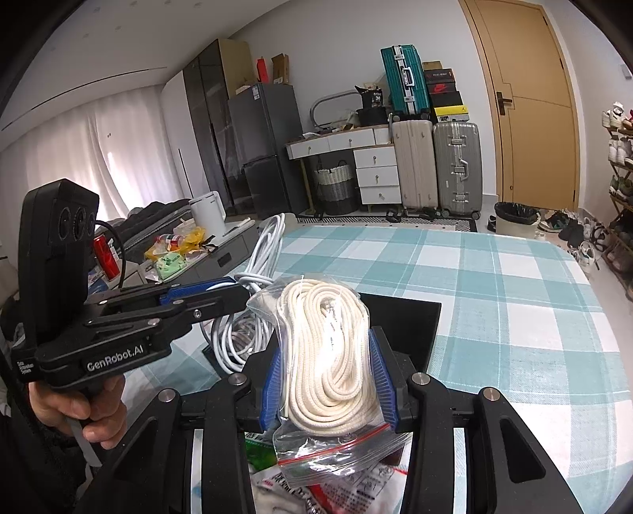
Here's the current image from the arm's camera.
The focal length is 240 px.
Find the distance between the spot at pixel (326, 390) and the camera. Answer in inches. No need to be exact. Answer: 4 in from the camera.
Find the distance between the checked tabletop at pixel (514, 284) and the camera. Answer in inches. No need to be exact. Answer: 11 in from the camera.
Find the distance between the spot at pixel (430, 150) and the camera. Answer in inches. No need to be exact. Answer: 58 in from the camera.
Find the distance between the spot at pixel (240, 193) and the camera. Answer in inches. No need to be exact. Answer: 104 in from the camera.
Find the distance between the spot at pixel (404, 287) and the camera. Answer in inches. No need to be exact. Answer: 13 in from the camera.
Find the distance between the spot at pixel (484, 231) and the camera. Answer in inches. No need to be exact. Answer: 54 in from the camera.
